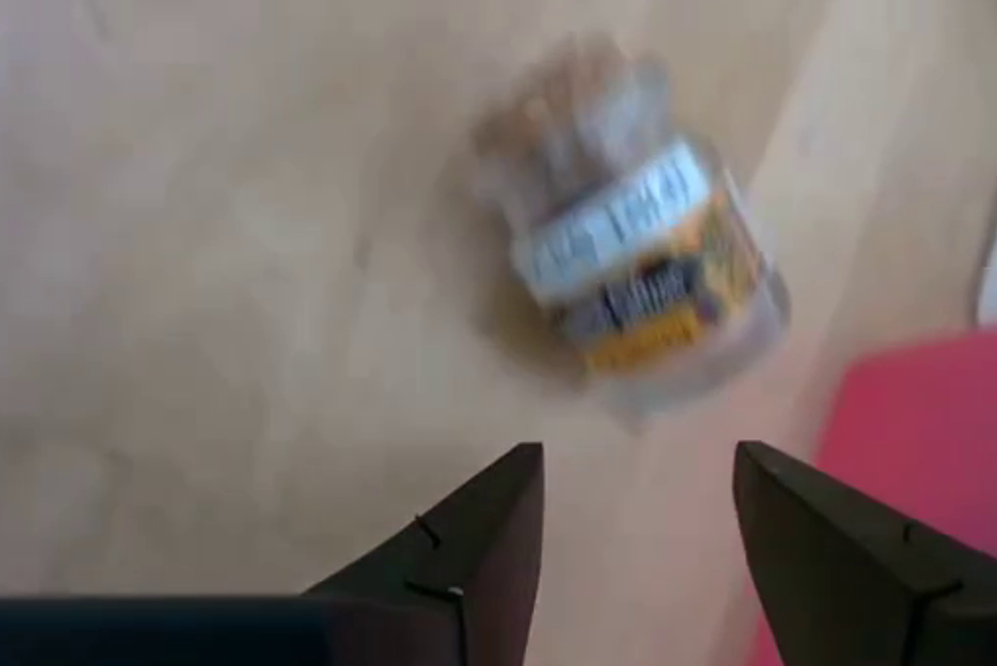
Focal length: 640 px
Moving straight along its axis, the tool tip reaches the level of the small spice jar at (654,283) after 6 mm.
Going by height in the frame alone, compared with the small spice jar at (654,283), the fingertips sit lower.
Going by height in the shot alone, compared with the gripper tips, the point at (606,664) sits lower.
